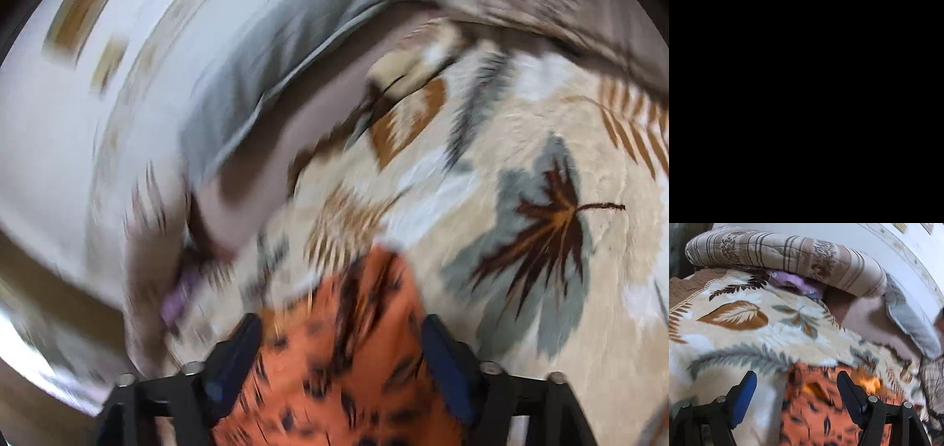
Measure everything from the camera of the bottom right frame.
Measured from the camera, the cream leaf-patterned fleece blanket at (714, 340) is 210 millimeters away.
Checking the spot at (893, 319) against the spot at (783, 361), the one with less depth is the spot at (783, 361).
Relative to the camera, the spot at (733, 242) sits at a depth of 271 millimeters.
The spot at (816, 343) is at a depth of 350 millimeters.
